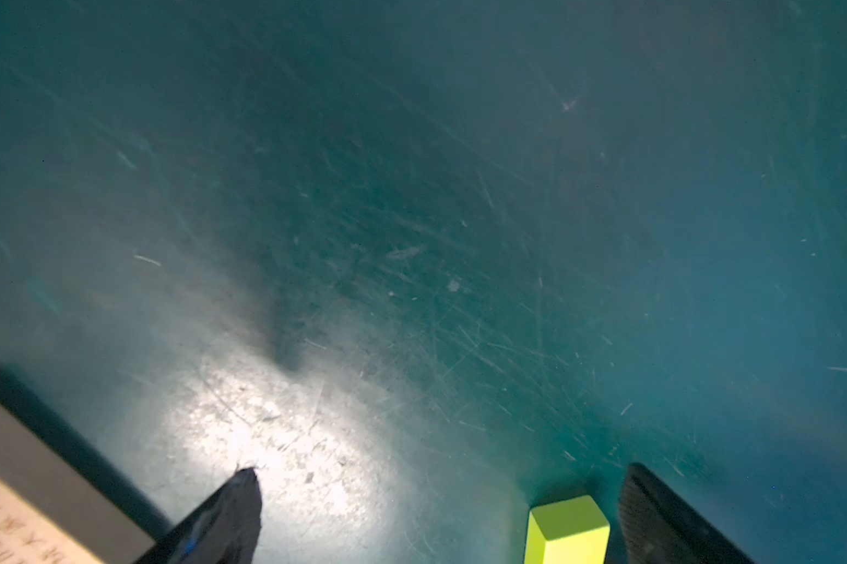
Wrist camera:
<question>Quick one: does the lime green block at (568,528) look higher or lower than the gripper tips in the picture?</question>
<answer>Lower</answer>
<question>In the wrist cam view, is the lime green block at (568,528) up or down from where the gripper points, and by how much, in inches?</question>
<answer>Down: 3.0 inches</answer>
